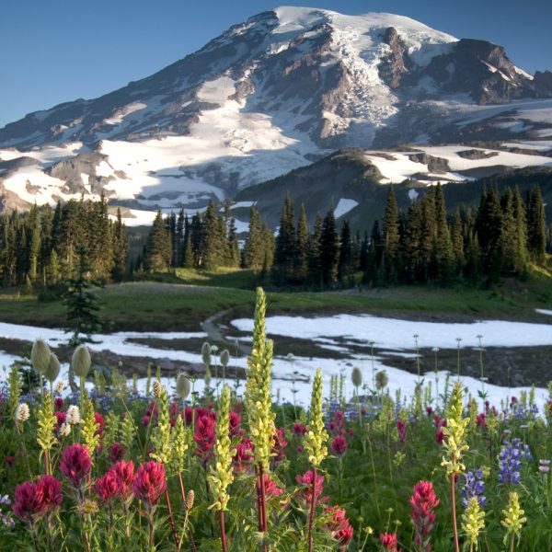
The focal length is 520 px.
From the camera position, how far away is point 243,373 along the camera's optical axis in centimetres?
2338

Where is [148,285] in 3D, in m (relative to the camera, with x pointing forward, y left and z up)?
(79.75, 19.70, -1.49)

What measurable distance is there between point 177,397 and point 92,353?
15995 mm

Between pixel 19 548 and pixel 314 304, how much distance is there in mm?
57473

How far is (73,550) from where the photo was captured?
336 cm

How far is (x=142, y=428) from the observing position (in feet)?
27.4

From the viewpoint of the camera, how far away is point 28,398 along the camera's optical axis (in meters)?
8.76

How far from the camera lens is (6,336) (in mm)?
29859

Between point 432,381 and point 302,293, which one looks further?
point 302,293

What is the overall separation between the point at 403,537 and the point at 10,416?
177 inches

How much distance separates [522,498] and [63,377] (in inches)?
576

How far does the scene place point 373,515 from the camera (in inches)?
190

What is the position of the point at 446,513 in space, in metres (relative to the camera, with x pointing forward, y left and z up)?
(4.75, -1.57, -2.19)

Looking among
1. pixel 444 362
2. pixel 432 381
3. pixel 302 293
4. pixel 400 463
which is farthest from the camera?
pixel 302 293

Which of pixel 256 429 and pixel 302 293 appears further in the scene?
pixel 302 293

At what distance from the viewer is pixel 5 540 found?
11.8 feet

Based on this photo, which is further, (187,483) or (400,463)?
(400,463)

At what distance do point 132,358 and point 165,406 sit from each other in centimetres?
2486

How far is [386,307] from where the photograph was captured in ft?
204

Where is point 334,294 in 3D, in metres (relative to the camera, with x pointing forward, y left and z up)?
(75.31, -8.53, -2.75)

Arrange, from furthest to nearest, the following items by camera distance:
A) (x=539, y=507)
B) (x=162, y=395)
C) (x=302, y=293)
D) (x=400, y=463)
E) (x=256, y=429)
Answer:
(x=302, y=293)
(x=400, y=463)
(x=539, y=507)
(x=162, y=395)
(x=256, y=429)

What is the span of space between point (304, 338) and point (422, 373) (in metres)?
14.4

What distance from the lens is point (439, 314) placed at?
5891 cm
